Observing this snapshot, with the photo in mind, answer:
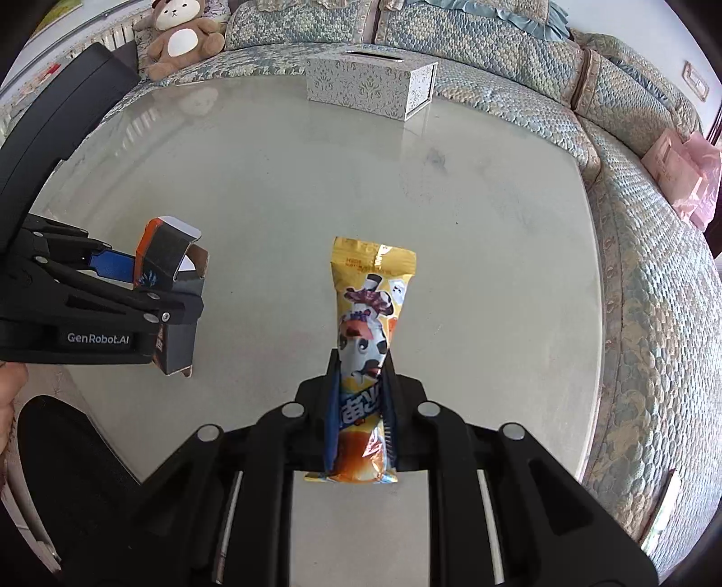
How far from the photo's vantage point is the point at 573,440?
150 millimetres

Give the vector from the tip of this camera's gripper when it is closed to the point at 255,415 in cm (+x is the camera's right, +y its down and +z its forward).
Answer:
(-7.3, 4.9, 3.6)

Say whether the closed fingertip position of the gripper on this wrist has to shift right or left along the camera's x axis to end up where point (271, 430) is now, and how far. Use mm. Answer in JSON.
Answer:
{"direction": "left", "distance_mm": 26}

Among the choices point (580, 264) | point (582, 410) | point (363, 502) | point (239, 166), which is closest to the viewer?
point (363, 502)

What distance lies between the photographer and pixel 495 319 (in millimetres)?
204

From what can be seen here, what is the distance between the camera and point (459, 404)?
0.564 feet

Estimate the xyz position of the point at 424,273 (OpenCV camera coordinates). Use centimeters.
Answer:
(5.1, -1.3, 22.2)

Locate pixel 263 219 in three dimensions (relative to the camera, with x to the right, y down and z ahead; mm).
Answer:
(-94, -68, 249)

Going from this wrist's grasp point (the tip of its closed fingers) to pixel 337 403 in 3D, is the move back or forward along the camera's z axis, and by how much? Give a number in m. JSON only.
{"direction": "back", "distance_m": 0.038}

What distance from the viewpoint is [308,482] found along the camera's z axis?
0.145 metres

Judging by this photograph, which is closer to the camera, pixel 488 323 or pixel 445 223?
pixel 488 323

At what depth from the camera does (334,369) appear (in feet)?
0.329

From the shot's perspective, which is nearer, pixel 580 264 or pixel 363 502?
pixel 363 502

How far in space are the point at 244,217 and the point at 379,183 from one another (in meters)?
0.143

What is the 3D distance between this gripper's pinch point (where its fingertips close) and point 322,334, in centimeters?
7.3

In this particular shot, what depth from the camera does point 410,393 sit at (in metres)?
0.086

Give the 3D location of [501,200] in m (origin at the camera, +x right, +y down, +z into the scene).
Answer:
(0.158, -0.101, 0.273)

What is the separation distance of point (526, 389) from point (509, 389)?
0.016 m

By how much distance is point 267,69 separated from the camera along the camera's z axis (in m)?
0.693

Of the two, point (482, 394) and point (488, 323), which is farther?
point (488, 323)

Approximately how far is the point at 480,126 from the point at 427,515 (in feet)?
1.629

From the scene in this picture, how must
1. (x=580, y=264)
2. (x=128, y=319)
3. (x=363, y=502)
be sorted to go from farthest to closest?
(x=580, y=264)
(x=363, y=502)
(x=128, y=319)

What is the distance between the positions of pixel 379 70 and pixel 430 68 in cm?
10.2

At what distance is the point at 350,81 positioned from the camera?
0.332 meters

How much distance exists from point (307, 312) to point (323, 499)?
0.135m

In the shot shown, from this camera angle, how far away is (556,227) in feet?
0.848

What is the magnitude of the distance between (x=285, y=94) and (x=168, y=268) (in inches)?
17.93
